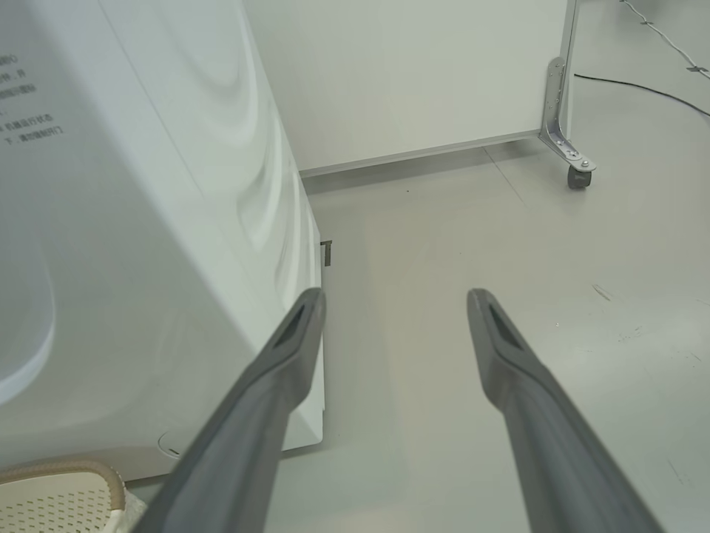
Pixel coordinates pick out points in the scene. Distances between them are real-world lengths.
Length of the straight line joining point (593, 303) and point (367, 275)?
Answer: About 0.372 meters, straight-line.
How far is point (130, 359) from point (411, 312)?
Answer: Roughly 0.400 meters.
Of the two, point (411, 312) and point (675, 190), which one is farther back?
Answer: Point (675, 190) is the more distant one.
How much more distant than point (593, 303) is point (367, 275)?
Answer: Point (367, 275) is 0.141 meters farther back.
